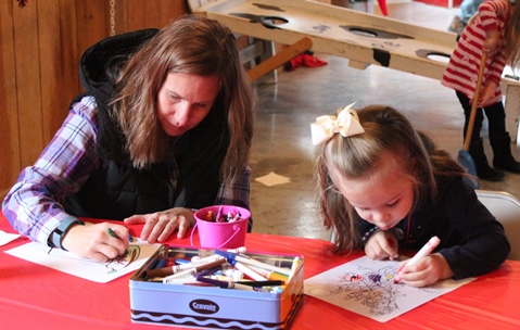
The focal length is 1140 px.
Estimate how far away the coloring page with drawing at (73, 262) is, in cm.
174.1
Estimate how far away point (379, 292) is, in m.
1.648
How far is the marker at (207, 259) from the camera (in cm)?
162.3
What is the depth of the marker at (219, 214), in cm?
179.7
